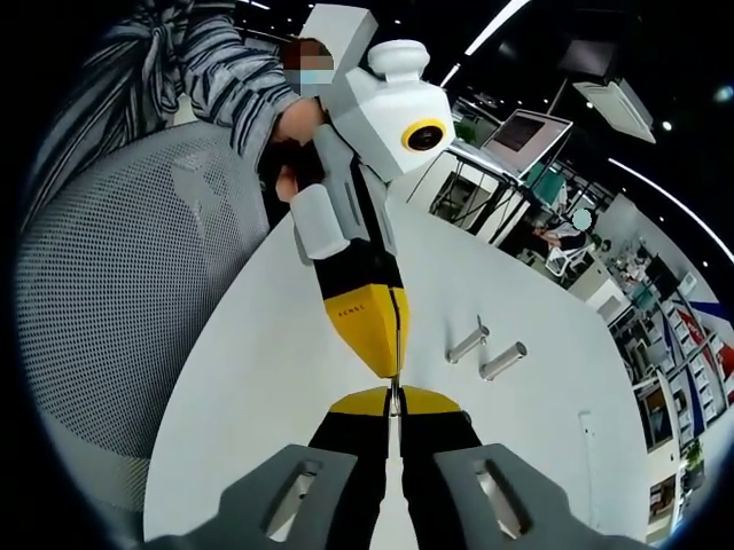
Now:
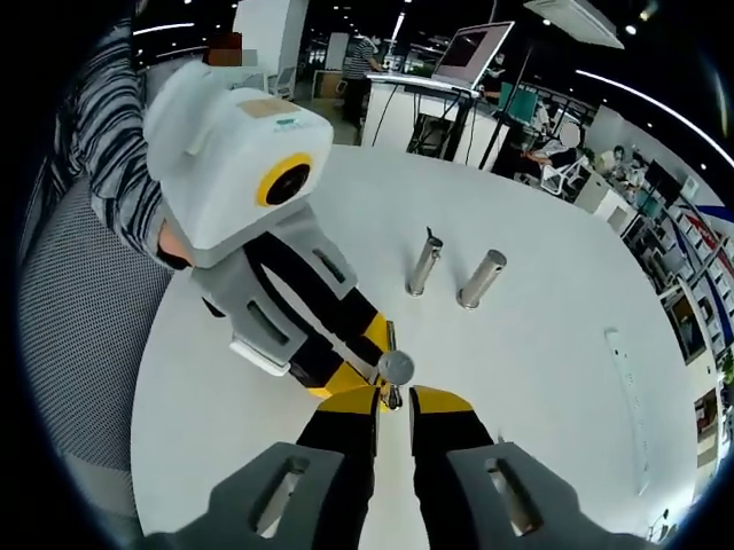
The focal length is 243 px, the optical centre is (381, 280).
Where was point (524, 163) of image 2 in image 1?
[535, 241]
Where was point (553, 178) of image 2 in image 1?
[558, 259]
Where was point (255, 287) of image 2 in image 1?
moved
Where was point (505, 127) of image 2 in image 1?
[526, 204]
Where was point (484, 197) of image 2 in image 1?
[505, 282]
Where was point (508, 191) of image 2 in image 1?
[524, 278]
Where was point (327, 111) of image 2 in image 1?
hidden
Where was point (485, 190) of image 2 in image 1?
[507, 275]
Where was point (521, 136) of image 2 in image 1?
[536, 212]
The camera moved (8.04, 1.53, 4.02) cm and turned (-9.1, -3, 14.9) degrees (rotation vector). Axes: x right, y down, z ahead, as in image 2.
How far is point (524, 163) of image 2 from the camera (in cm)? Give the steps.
In image 1: (535, 241)
Lens distortion: too large to triangulate
Depth ≈ 173.7 cm
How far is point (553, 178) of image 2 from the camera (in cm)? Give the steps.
In image 1: (558, 259)
Lens distortion: too large to triangulate
Depth ≈ 170.3 cm
